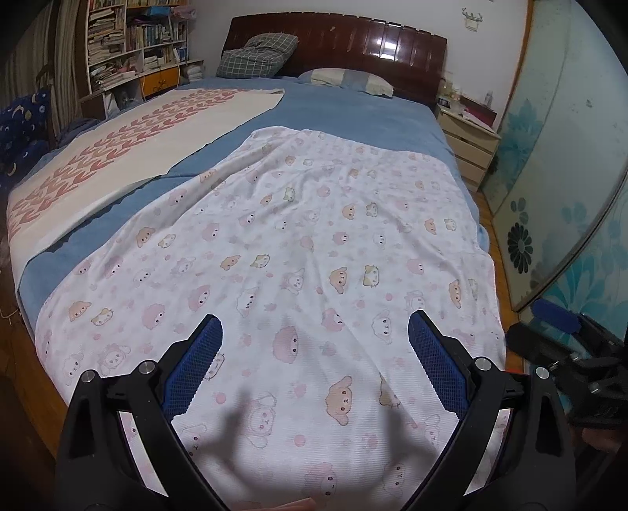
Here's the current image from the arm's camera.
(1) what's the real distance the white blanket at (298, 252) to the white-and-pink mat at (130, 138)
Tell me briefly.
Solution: Close to 783 millimeters.
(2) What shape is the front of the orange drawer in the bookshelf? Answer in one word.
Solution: Rectangular
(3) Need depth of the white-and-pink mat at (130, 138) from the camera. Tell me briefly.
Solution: I'd estimate 583 millimeters.
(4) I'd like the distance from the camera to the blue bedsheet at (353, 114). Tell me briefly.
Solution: Roughly 793 millimeters from the viewpoint.
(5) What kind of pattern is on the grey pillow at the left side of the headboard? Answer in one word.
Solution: Checked
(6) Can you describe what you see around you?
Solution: I'm facing a large bed in a bedroom, with several layers of fabric spread over it and two pillows near a dark, shiny headboard. A full bookshelf stands in the far left corner, and a bedside cabinet and pale panels with flower designs are on the right. Black gripper arms with blue pads reach into the view from the bottom and the right.
